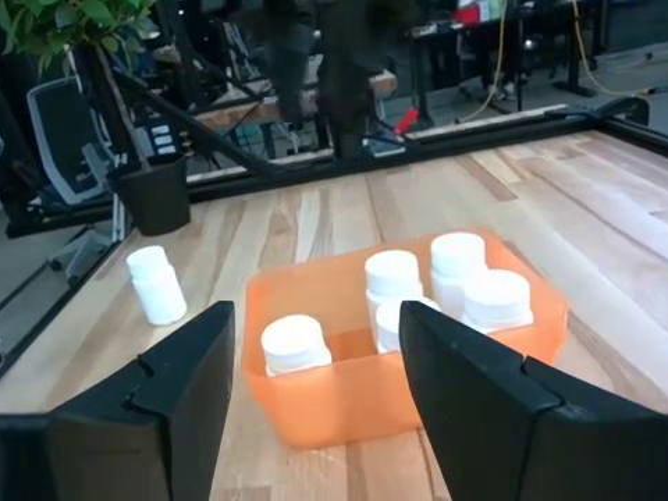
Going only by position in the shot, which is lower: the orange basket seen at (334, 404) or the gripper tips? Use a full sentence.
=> The orange basket seen at (334, 404) is lower in the shot.
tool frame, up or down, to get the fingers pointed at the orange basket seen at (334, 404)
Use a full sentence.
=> In the tool frame, pointing straight at the orange basket seen at (334, 404) requires the gripper to move down.
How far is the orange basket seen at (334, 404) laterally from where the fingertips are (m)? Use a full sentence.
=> Compared with the fingertips, the orange basket seen at (334, 404) sits off to the side by 0.017 meters to the right.
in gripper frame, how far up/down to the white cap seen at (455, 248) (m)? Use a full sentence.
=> The up/down offset of the white cap seen at (455, 248) from the tool axis, in the gripper's frame, is 0.041 meters down.
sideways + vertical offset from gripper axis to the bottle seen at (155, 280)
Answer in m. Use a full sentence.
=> To center the bottle seen at (155, 280) on the tool axis, the gripper moves 0.134 meters to the left and 0.122 meters down.
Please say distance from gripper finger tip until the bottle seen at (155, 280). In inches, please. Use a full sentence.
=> Distance from the claw tips to the bottle seen at (155, 280) is estimated at 13.6 inches.
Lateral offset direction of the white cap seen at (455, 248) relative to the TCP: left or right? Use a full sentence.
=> To bring the tool in line with the white cap seen at (455, 248), nudge it right.
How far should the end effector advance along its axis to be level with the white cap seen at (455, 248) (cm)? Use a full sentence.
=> Counting only the direction the gripper points, the white cap seen at (455, 248) is ahead of the jaw tips by 16.4 centimeters.
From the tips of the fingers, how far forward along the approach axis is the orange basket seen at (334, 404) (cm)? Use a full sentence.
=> Depth-wise, along the approach, the orange basket seen at (334, 404) lies in front of the fingers by 11.2 centimeters.
